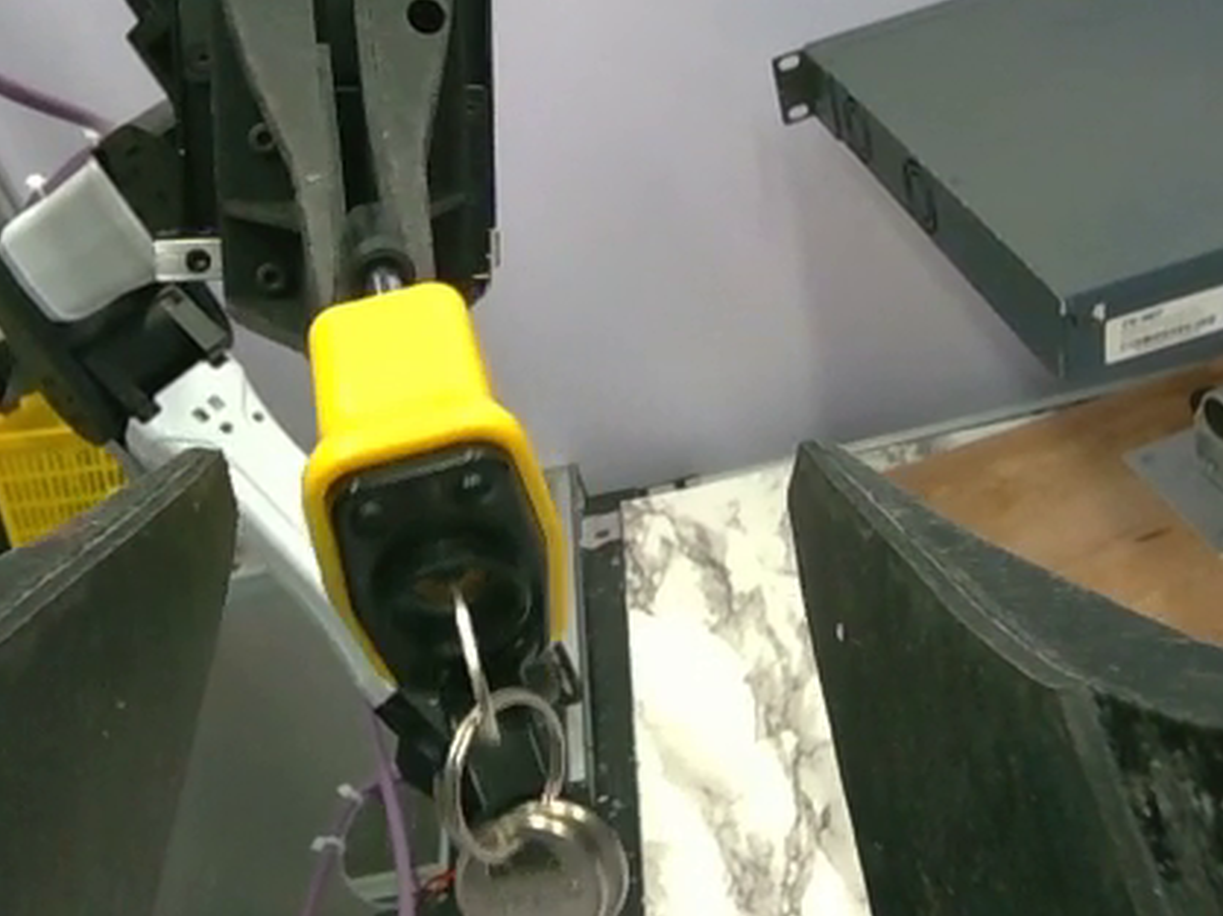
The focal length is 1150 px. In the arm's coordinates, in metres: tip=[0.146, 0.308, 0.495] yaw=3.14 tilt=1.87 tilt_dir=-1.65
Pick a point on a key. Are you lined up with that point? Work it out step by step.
Key: at (533, 905)
Going straight down, the gripper lands at: (510, 471)
Error right in the picture ≈ -0.006 m
Error up in the picture ≈ -0.037 m
Picture right, in the arm's axes = (cos(yaw), sin(yaw)) = (cos(3.14), sin(3.14)) = (-1.000, 0.002)
Picture up, in the arm's axes = (-sin(yaw), cos(yaw)) = (-0.002, -1.000)
Move = error right · picture right + error up · picture up = -0.006 · (-1.000, 0.002) + (-0.037) · (-0.002, -1.000) = (0.006, 0.037) m
Goal = tip + move = (0.146, 0.308) + (0.006, 0.037) = (0.152, 0.345) m
Length of the move = √(0.006² + 0.037²) = 0.037 m
Lined up (within 0.02 m)? 0.037 ≥ 0.02, so no
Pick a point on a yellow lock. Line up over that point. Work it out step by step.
Yellow lock: at (428, 504)
Going straight down, the gripper lands at: (510, 471)
Error right in the picture ≈ -0.007 m
Error up in the picture ≈ -0.014 m
Picture right, in the arm's axes = (cos(yaw), sin(yaw)) = (cos(3.14), sin(3.14)) = (-1.000, 0.002)
Picture up, in the arm's axes = (-sin(yaw), cos(yaw)) = (-0.002, -1.000)
Move = error right · picture right + error up · picture up = -0.007 · (-1.000, 0.002) + (-0.014) · (-0.002, -1.000) = (0.007, 0.014) m
Goal = tip + move = (0.146, 0.308) + (0.007, 0.014) = (0.153, 0.322) m
Length of the move = √(0.007² + 0.014²) = 0.016 m
Lined up to begin with (within 0.02 m)? 0.016 < 0.02, so yes
